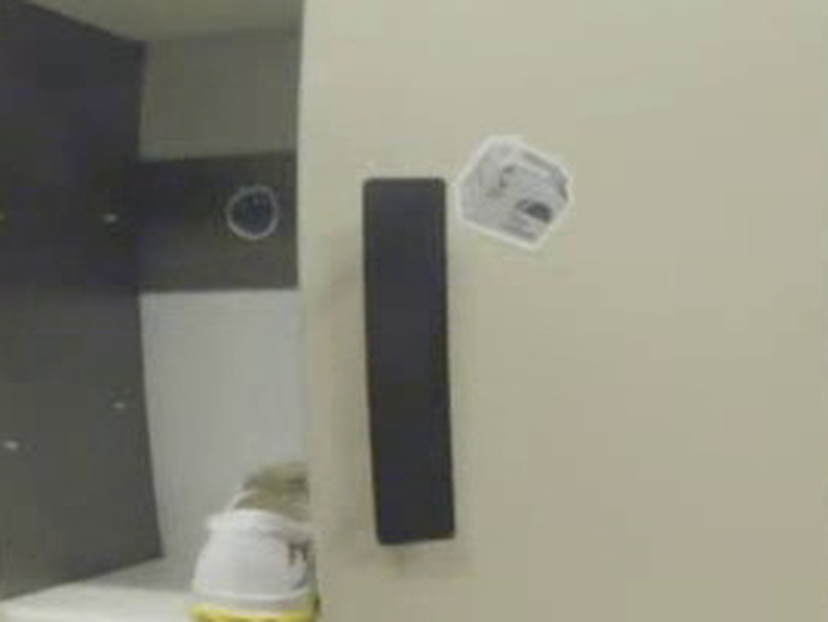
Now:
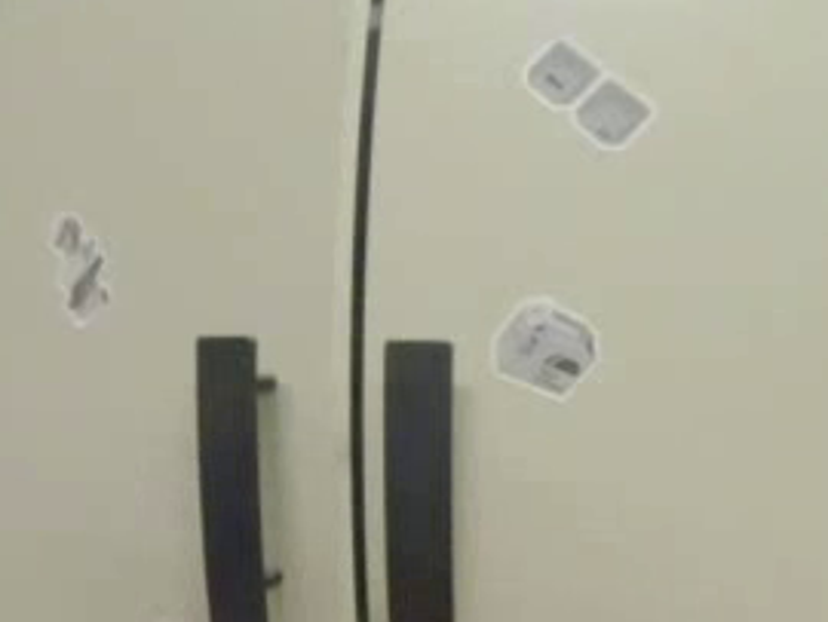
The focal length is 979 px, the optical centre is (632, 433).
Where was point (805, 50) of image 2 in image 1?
out of view
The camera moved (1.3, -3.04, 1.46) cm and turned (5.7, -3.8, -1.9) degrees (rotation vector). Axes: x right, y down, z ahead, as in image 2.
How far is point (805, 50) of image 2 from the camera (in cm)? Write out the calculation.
Same point in image 1: out of view, so can't triangulate
Estimated depth ≈ 41.2 cm
